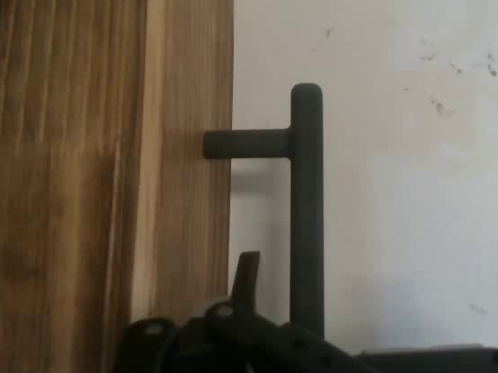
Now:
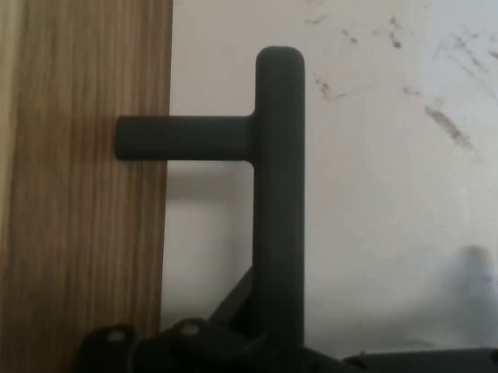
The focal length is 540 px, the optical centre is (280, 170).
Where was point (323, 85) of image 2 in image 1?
[437, 104]
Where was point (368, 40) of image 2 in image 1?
[471, 71]
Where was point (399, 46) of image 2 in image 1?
[494, 74]
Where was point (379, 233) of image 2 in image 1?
[486, 214]
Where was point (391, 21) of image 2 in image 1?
[488, 56]
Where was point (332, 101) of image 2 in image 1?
[445, 116]
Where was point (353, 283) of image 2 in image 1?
[467, 250]
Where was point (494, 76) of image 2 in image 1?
out of view
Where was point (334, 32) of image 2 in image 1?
[444, 65]
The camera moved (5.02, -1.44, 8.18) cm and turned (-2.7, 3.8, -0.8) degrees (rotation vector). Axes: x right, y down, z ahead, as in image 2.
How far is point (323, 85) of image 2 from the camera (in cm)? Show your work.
Match in image 1: (437, 104)
Lens distortion: small
With the camera's turn undone = (437, 104) rotated by (2.7, -3.8, 0.8) degrees = (401, 81)
Parallax in x = 401 - 323 = 78 px
Pixels from centre = 401 - 280 = 121 px
Depth = (focal length · move right - pixels from centre · move ahead) / parallax = (540 · 5.02 - 121 · 8.18) / 78 = (2710.8 - 989.78) / 78 = 1721.02 / 78 = 22.1 cm
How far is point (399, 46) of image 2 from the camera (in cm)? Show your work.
Match in image 1: (494, 74)
Lens distortion: small
With the camera's turn undone = (494, 74) rotated by (2.7, -3.8, 0.8) degrees = (457, 53)
Parallax in x = 457 - 399 = 58 px
Pixels from centre = 457 - 280 = 177 px
Depth = (focal length · move right - pixels from centre · move ahead) / parallax = (540 · 5.02 - 177 · 8.18) / 58 = (2710.8 - 1447.86) / 58 = 1262.94 / 58 = 21.8 cm
